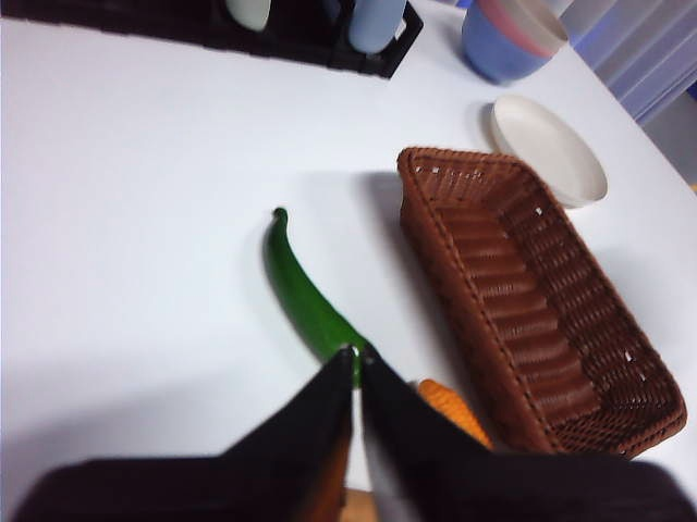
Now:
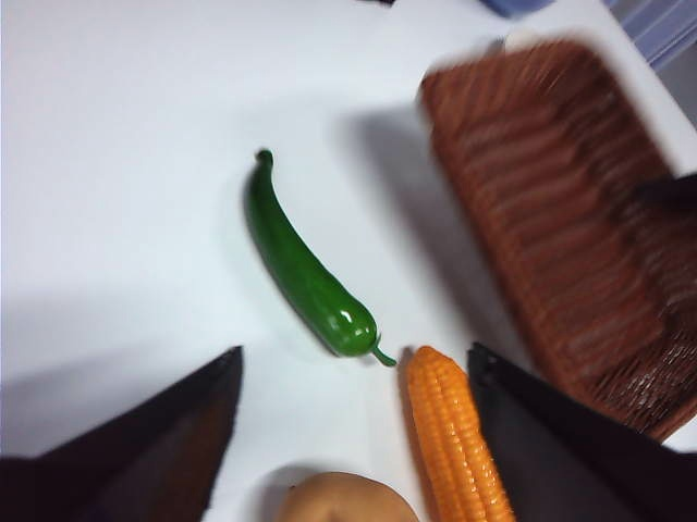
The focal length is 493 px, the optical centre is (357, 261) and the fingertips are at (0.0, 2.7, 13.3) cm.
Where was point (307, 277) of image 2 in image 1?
[320, 319]
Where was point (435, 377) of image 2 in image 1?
[436, 406]
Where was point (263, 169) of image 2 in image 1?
[279, 224]
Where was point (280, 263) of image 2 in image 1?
[295, 305]
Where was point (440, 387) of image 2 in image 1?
[442, 414]
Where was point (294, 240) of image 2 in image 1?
[307, 286]
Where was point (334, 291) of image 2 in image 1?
[344, 331]
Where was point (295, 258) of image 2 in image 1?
[309, 301]
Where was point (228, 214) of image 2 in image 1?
[248, 263]
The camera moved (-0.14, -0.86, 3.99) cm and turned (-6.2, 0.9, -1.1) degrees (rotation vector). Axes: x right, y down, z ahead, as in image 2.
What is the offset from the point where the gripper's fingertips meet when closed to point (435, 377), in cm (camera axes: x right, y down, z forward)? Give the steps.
In image 1: (436, 406)
Lens distortion: small
Corrected for the turn = (436, 406) rotated by (6.2, -0.9, 1.1) degrees = (424, 351)
Shift in y = 351 - 377 = -26 px
Pixels from centre = 351 - 261 = 90 px
Depth = (focal length * move down - pixels from centre * move ahead) / shift = (493 * (-0.86) - 90 * 3.99) / (-26) = (-423.98 - 359.1) / (-26) = -783.08 / (-26) = 30.1 cm
Right of the camera = (x - centre x) * depth / focal length = (435 - 357) * 30.1 / 493 = 4.8 cm
Down from the camera = (y - centre y) * depth / focal length = (377 - 261) * 30.1 / 493 = 7.1 cm
Offset = (right, down, depth) - fingertips = (4.8, 7.1, 30.1) - (0.0, 2.7, 13.3) = (4.8, 4.4, 16.8) cm
Between the fingers? no
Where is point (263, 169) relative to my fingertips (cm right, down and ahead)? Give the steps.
In image 1: (279, 224)
Lens distortion: small
Corrected for the turn = (279, 224) rotated by (6.2, -0.9, 1.1) degrees = (271, 168)
Shift in x = 271 - 263 = 8 px, too small to triangulate
Depth by eye ≈ 34.4 cm
Right of the camera = (x - centre x) * depth / focal length = (263 - 357) * 34.4 / 493 = -6.6 cm
Down from the camera = (y - centre y) * depth / focal length = (169 - 261) * 34.4 / 493 = -6.4 cm
Offset = (right, down, depth) - fingertips = (-6.6, -6.4, 34.4) - (0.0, 2.7, 13.3) = (-6.6, -9.1, 21.1) cm
Between the fingers? no
